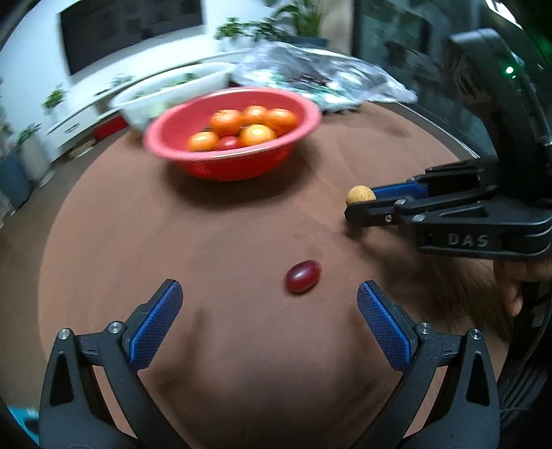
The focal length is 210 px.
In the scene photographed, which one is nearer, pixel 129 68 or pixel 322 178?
pixel 322 178

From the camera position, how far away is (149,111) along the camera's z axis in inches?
10.68

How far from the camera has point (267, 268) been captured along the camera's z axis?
0.171 m

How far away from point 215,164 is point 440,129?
2.511 m

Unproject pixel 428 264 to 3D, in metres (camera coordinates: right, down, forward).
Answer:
(0.155, 0.042, 0.163)

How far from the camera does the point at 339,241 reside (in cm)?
18.6

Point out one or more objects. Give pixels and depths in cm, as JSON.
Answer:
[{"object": "red grape", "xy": [303, 277], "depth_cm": 15.0}, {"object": "longan", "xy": [360, 194], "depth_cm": 17.1}]

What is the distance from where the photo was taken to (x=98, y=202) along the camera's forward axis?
0.233 m

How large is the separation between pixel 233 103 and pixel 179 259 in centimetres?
25.9

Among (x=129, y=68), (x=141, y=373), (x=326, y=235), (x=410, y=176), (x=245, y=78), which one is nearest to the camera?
(x=141, y=373)

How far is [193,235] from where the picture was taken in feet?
0.638

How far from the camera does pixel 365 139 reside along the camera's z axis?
0.304 meters

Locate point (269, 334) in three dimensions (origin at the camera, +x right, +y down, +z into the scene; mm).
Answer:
(0, 81, 138)

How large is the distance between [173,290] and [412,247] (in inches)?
8.21

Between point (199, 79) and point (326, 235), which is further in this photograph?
point (199, 79)

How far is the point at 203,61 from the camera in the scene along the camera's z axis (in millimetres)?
1498

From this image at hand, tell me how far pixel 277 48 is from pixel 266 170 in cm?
33.0

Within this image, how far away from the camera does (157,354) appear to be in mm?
123
